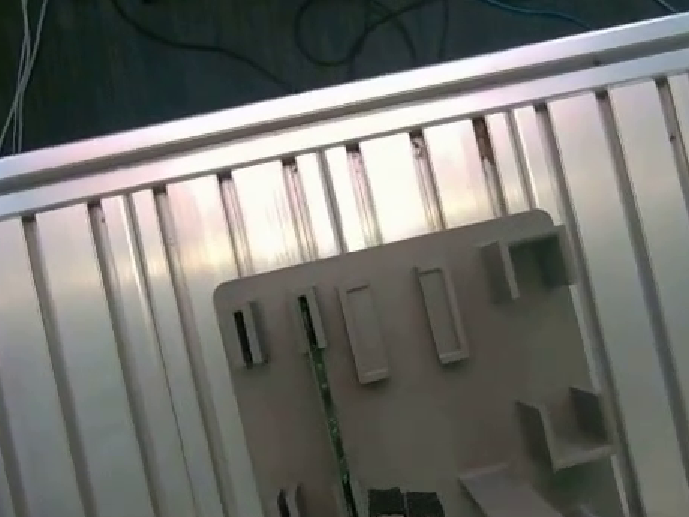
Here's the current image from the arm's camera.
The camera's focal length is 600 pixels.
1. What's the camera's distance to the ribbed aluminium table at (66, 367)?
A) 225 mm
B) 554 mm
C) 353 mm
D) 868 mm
C) 353 mm
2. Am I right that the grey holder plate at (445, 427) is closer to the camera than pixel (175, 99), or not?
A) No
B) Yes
B) Yes
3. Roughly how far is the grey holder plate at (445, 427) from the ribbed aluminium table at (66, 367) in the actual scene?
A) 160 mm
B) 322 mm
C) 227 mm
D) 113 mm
C) 227 mm
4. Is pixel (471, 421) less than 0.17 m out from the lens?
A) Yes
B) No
B) No
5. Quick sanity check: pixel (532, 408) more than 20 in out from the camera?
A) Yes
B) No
B) No
